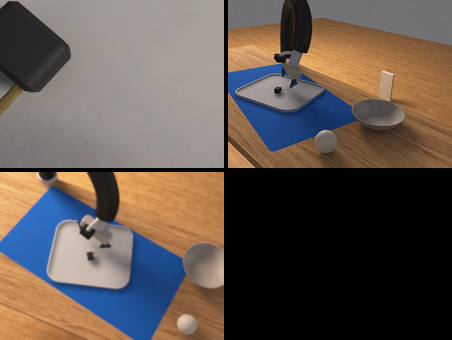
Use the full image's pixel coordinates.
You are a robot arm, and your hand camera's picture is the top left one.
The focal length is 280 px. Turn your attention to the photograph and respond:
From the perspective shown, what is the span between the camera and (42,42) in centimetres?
10.9

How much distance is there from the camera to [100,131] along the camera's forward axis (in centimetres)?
12.9

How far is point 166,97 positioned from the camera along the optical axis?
0.434 feet

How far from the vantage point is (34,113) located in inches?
5.03

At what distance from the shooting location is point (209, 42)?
0.136m

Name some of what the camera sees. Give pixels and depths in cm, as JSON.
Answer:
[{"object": "tray", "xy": [153, 35], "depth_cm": 13.4}, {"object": "plug", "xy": [16, 52], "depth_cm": 10.8}]

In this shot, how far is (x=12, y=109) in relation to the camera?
12.7cm

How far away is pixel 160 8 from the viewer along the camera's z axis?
13.5 centimetres

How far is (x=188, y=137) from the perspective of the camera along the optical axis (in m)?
0.132
